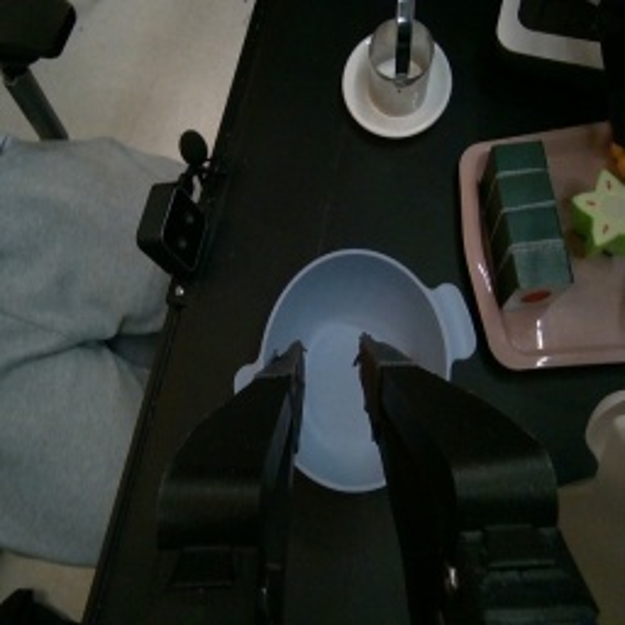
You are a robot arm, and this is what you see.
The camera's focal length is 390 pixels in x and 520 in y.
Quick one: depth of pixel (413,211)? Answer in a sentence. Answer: From where the picture was taken, pixel (413,211) is about 32.4 cm away.
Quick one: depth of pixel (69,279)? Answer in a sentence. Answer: From where the picture was taken, pixel (69,279) is about 48.2 cm away.
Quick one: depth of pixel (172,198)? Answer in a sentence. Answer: From where the picture was taken, pixel (172,198) is about 29.0 cm away.
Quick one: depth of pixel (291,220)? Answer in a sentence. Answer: From where the picture was taken, pixel (291,220) is about 33.4 cm away.
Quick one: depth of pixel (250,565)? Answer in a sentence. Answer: From where the picture was taken, pixel (250,565) is about 6.9 cm away.
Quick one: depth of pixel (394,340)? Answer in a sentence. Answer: From where the picture was taken, pixel (394,340) is about 28.6 cm away.
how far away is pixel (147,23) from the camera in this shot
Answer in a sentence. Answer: In this image, the depth of pixel (147,23) is roughly 132.9 cm.
